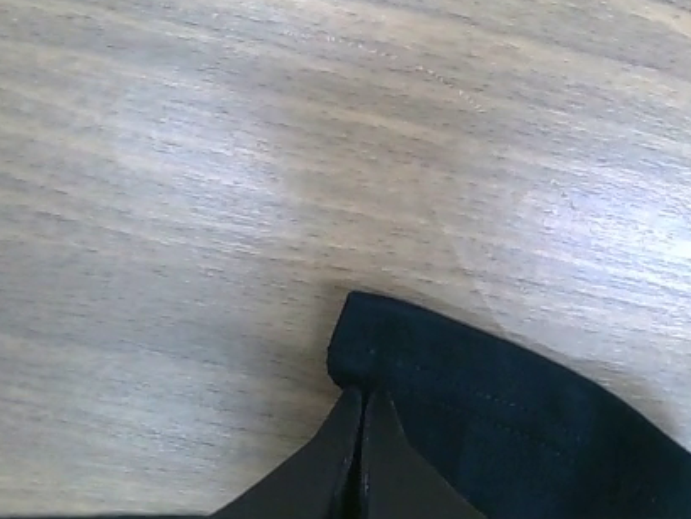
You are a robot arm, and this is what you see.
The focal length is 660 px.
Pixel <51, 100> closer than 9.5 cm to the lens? no
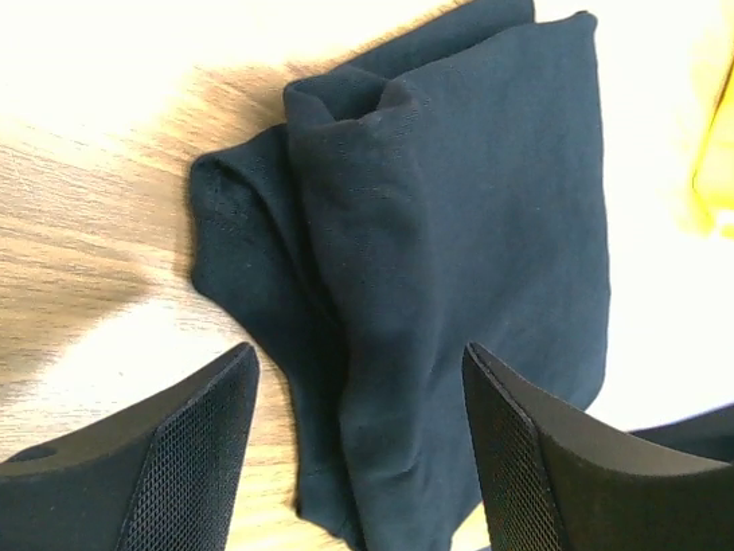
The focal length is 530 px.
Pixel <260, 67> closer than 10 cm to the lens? no
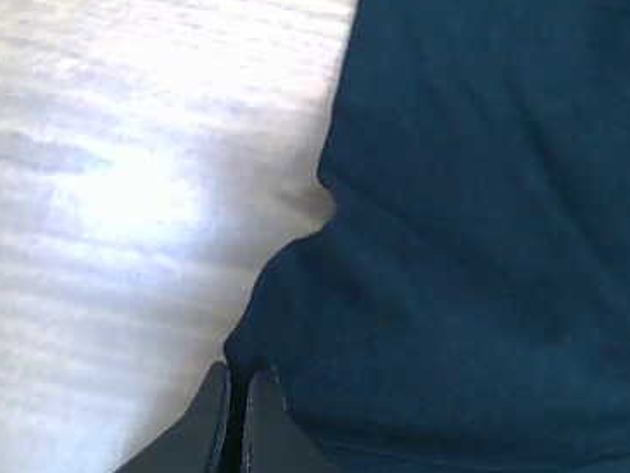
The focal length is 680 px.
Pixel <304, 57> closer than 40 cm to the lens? yes
